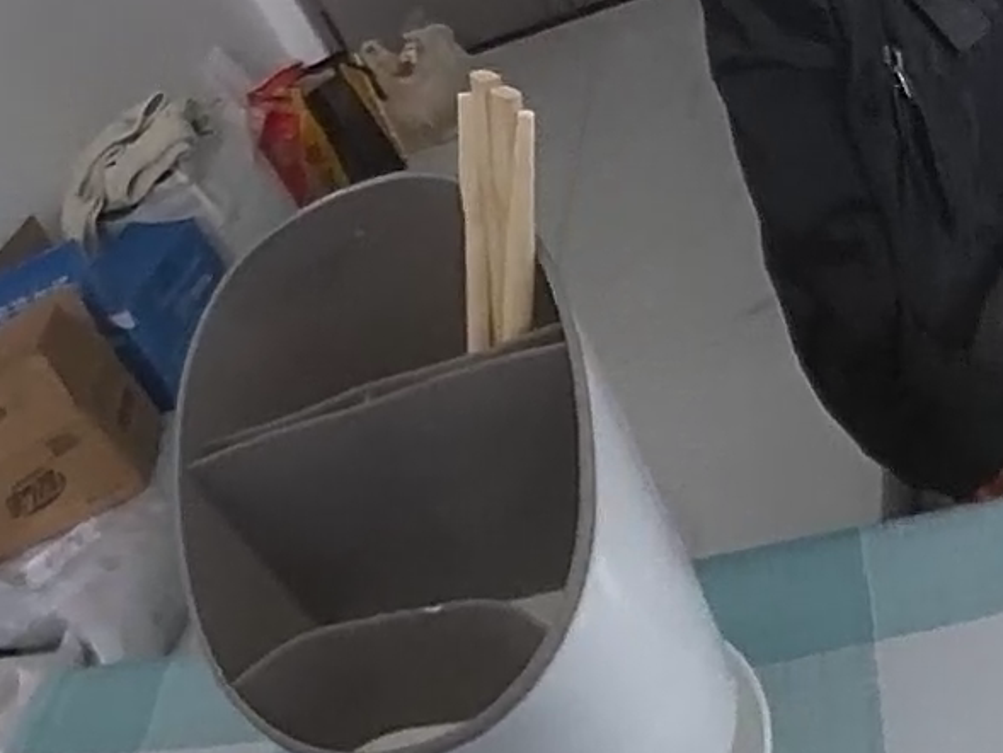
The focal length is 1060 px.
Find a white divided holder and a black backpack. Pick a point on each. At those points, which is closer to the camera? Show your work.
White divided holder: at (436, 561), depth ~ 26.4 cm
Black backpack: at (891, 62), depth ~ 32.3 cm
Comparison: 26.4 < 32.3
Closer: white divided holder
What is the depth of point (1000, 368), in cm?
37.7
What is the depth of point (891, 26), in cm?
31.5
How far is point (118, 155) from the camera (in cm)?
144.5
